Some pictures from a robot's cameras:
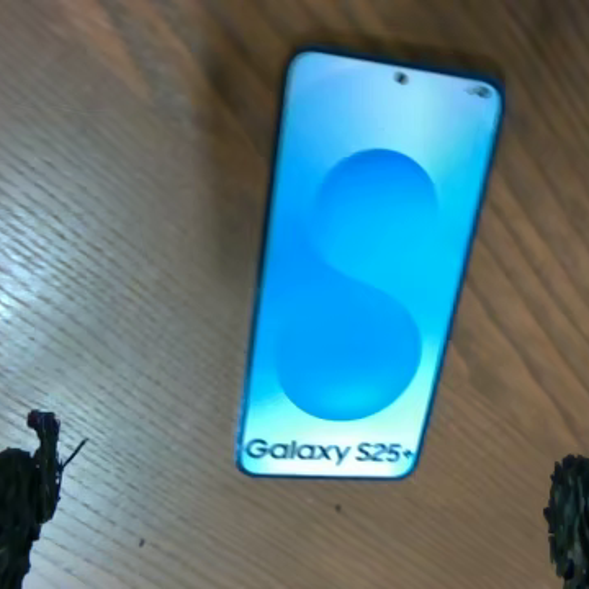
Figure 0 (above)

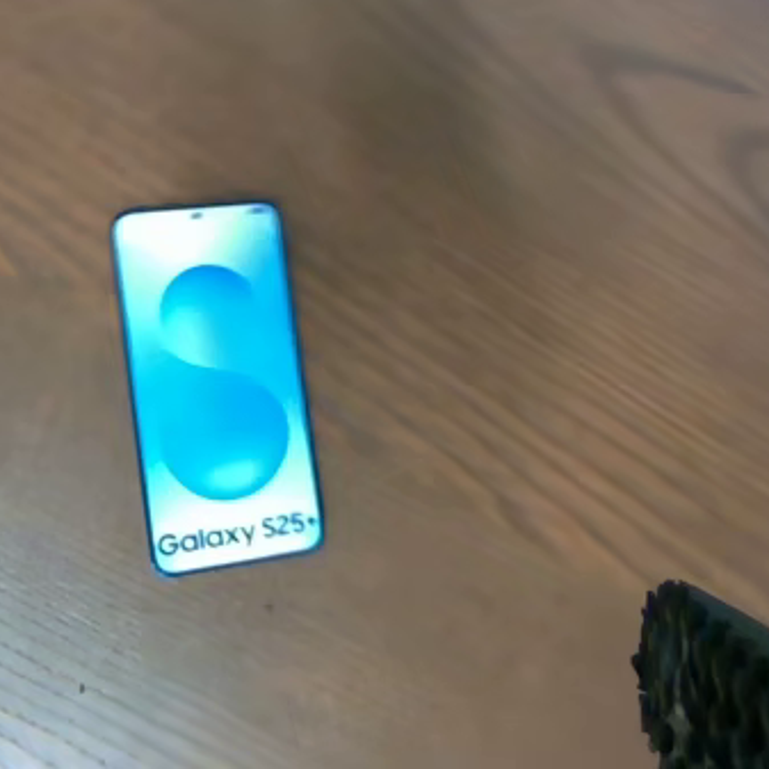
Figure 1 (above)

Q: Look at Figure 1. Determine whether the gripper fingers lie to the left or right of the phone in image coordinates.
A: Right
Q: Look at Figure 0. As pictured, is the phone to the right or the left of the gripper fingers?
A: Right
